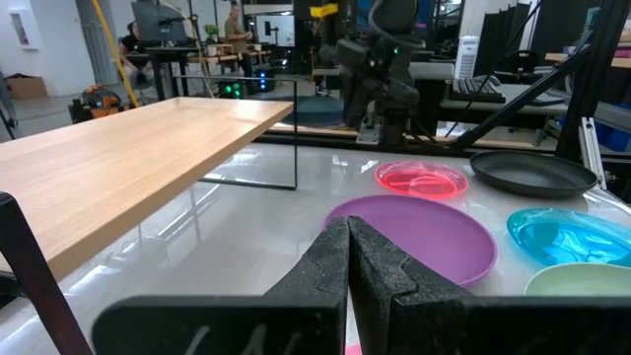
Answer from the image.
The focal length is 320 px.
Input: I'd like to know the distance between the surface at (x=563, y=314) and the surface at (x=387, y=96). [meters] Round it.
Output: My estimate is 0.48 m.
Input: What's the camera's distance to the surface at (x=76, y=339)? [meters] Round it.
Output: It's about 0.15 m away.
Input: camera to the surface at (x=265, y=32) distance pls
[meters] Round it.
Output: Somewhere near 3.91 m.
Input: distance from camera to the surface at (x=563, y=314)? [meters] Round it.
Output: I'd estimate 0.03 m.
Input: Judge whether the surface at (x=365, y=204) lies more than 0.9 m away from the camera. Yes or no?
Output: No
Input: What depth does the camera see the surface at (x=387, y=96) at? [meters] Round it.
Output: About 0.48 m.
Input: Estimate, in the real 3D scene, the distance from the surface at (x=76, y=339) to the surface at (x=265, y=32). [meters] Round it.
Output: Roughly 4.25 m.
